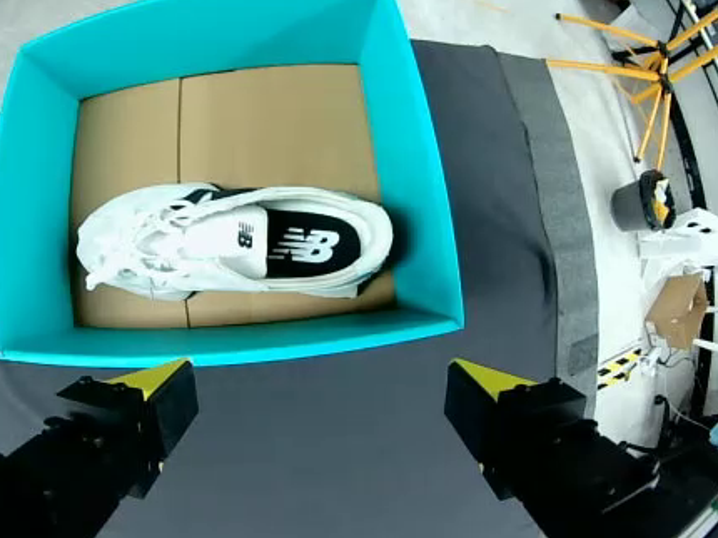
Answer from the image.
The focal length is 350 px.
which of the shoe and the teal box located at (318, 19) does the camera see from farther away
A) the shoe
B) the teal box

B

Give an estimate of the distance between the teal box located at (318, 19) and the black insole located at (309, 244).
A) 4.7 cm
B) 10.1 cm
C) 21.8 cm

C

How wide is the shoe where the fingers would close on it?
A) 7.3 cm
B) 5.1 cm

A

